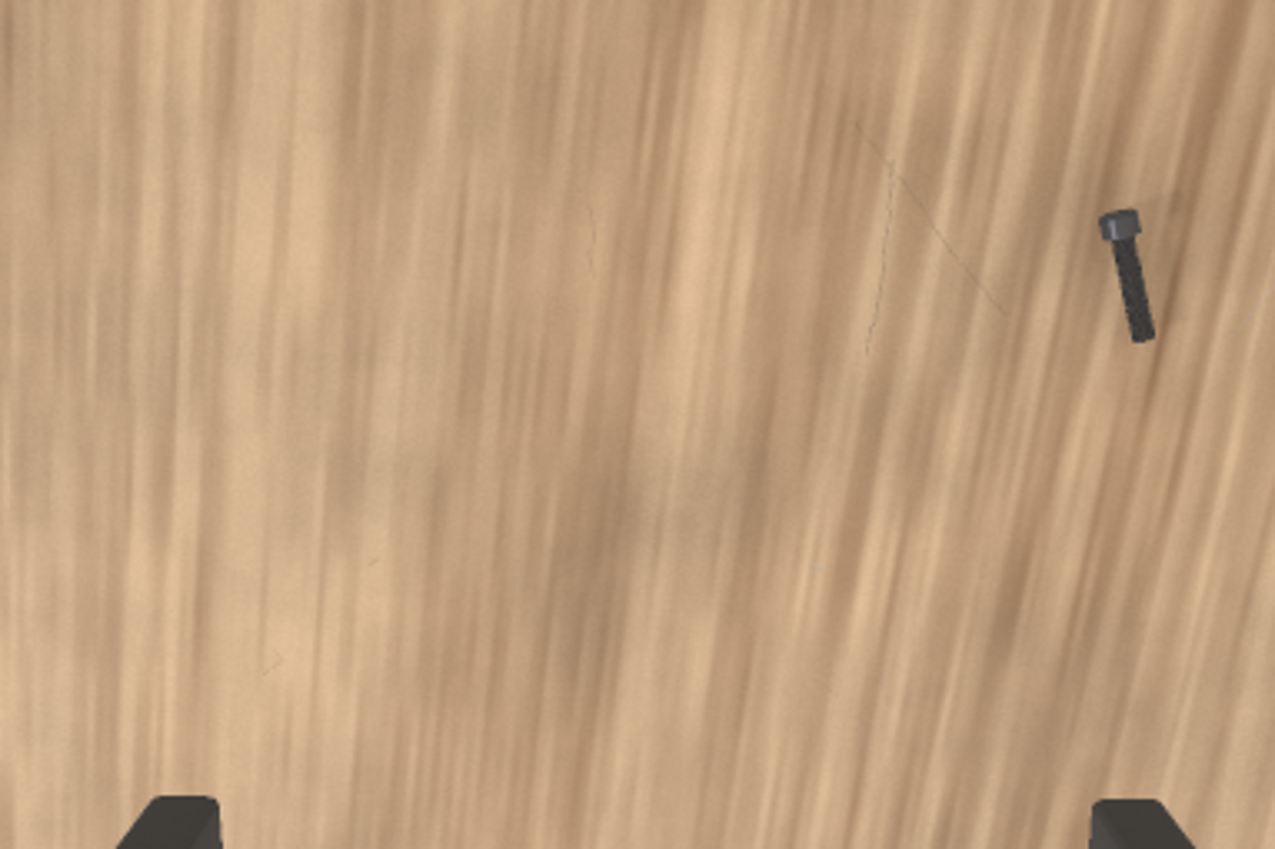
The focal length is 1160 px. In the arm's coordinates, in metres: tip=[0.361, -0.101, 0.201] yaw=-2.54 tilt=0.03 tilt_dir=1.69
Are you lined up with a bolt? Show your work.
Bolt: at (1130, 271)
Spot straight below the gripper: (660, 456)
Error right in the image ≈ 0.097 m
Error up in the image ≈ 0.043 m
Image right, in the arm's axes = (cos(yaw), sin(yaw)) = (cos(-2.54), sin(-2.54)) = (-0.824, -0.566)
Image up, in the arm's axes = (-sin(yaw), cos(yaw)) = (0.566, -0.824)
Move = error right × image right + error up × image up = 0.097 × (-0.824, -0.566) + 0.043 × (0.566, -0.824) = (-0.056, -0.090) m
Target = tip + move = (0.361, -0.101) + (-0.056, -0.090) = (0.305, -0.191) m
Length of the move = √((-0.056)² + (-0.090)²) = 0.106 m
Lined up (within 0.02 m)? 0.106 ≥ 0.02, so no
